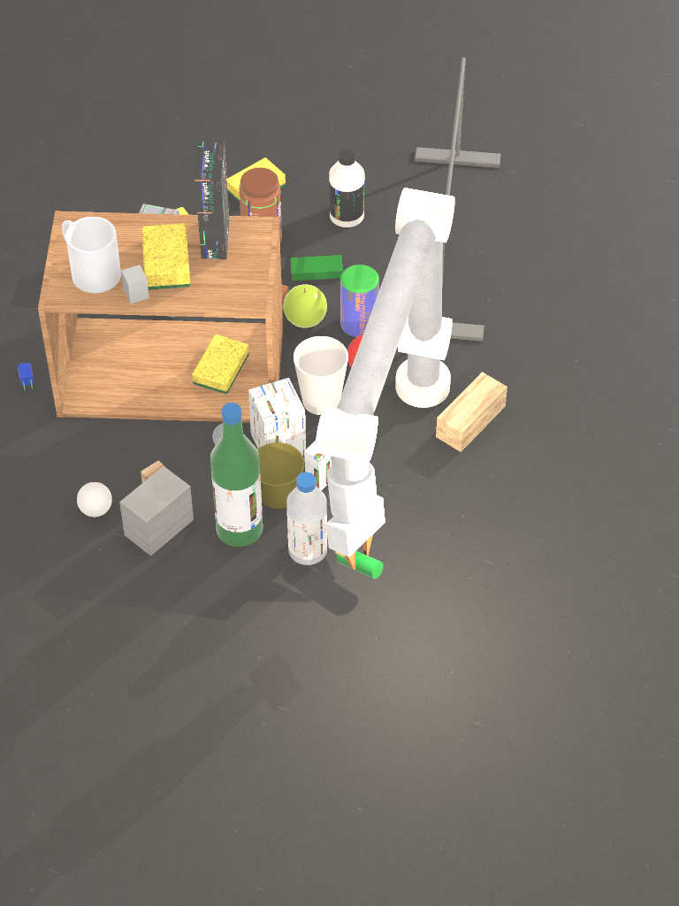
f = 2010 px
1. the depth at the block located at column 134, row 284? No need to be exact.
3.2 metres
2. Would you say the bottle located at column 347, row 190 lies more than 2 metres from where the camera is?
Yes
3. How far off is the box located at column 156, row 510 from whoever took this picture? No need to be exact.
3.2 metres
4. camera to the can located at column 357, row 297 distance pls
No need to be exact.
3.4 metres
